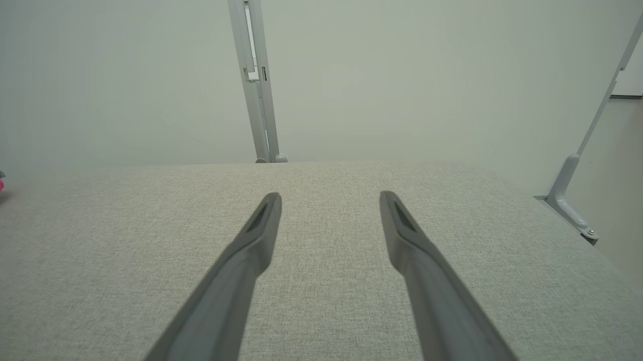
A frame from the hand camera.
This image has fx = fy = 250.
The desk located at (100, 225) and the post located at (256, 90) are 51.5 centimeters apart.
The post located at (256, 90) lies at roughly 70.3 centimeters from the camera.
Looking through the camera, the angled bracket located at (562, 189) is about 83.5 centimeters away.
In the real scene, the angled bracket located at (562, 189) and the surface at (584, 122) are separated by 24.3 centimeters, point to point.
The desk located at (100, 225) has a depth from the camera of 30.7 centimeters.
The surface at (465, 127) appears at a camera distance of 74.5 centimeters.
